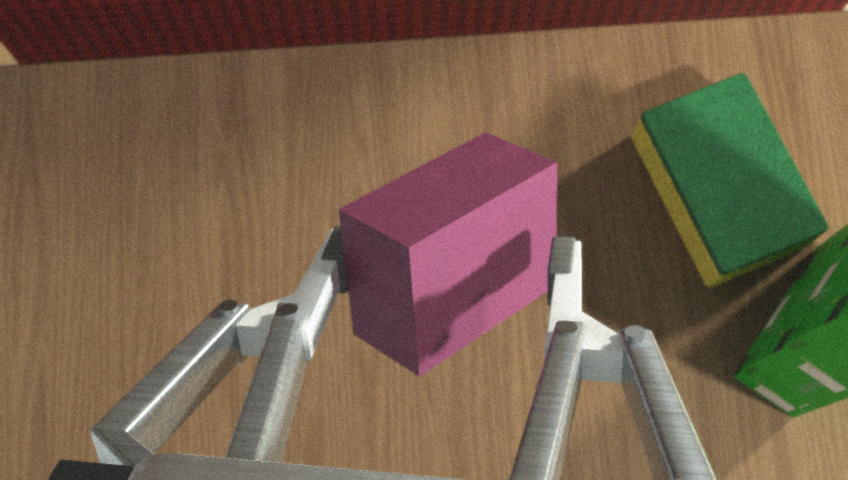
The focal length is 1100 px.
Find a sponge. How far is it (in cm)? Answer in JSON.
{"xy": [727, 179], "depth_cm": 60.6}
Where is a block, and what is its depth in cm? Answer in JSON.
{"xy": [449, 249], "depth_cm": 26.9}
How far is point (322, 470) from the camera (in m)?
0.193
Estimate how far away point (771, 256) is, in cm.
60.4
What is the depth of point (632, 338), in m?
0.244
